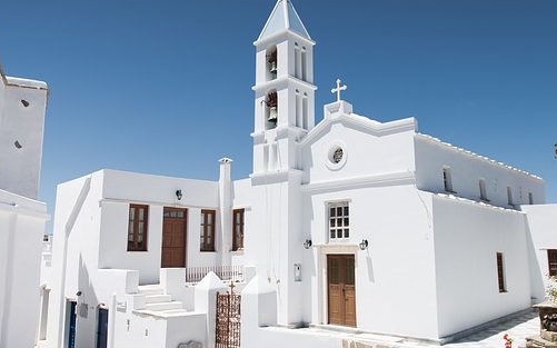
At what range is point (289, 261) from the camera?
14.9 meters

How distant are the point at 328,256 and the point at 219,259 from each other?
7003 millimetres

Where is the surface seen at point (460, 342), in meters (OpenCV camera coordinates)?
(4.95, 4.59, 12.19)

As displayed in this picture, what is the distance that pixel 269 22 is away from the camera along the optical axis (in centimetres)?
1740

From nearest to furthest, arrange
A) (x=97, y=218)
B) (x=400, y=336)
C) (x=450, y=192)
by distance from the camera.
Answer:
(x=400, y=336) < (x=450, y=192) < (x=97, y=218)

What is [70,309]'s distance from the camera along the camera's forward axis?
748 inches

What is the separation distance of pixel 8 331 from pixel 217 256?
9.79 m

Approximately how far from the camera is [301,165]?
1603 cm

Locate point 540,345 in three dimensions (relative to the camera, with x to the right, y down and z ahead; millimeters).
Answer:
(4147, 2705, 7051)

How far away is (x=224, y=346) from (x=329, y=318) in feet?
11.6

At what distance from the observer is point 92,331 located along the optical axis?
661 inches

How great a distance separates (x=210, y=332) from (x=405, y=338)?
215 inches

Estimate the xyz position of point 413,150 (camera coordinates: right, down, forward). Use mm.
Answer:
(3897, -675, 13096)

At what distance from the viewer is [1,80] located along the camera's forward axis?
52.6 feet

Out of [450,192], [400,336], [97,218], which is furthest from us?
[97,218]

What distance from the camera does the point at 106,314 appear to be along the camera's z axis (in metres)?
16.6

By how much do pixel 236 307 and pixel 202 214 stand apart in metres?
8.20

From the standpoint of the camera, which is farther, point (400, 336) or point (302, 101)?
point (302, 101)

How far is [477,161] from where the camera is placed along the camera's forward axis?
1731 cm

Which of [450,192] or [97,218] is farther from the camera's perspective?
[97,218]

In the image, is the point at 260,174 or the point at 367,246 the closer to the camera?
the point at 367,246

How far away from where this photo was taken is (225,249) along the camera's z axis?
20.3 metres

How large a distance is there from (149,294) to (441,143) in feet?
36.9
